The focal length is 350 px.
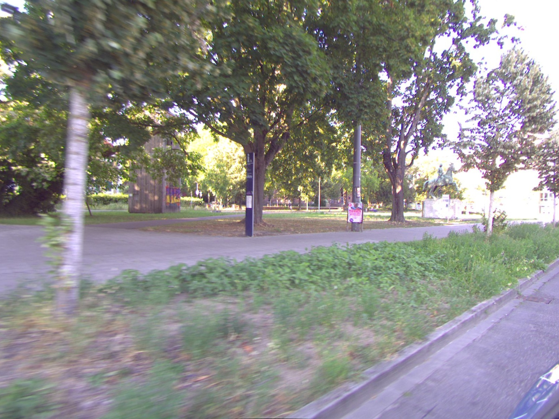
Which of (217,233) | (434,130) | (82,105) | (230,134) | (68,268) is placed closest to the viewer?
(82,105)

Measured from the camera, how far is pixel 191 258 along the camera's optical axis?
24.1 feet

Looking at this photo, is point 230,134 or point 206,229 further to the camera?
point 206,229

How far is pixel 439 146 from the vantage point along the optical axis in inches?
873

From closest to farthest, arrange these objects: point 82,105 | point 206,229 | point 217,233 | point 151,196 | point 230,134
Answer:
1. point 82,105
2. point 230,134
3. point 217,233
4. point 206,229
5. point 151,196

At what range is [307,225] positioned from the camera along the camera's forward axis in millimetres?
17841

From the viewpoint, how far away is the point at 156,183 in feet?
91.0

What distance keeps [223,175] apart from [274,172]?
13303 mm

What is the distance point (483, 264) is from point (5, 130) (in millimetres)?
14703

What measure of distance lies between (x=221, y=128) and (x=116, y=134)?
9.91ft

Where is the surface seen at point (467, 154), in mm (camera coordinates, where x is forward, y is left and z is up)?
(14866, -7962, 2247)

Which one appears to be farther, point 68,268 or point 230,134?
point 230,134

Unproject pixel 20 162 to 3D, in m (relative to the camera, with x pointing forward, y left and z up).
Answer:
(17.17, 13.04, 2.28)

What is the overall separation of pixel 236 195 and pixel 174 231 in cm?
3478

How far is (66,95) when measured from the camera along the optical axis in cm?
362

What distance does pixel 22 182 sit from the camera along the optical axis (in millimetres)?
18499

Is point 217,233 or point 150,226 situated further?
point 150,226

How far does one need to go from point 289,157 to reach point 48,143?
16.1 m

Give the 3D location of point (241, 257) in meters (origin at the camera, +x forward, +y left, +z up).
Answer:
(7.64, 0.84, -1.01)

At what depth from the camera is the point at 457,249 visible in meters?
8.02

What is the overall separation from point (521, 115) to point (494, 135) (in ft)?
5.50

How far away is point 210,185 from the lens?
3591 centimetres

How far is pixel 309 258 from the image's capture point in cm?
736
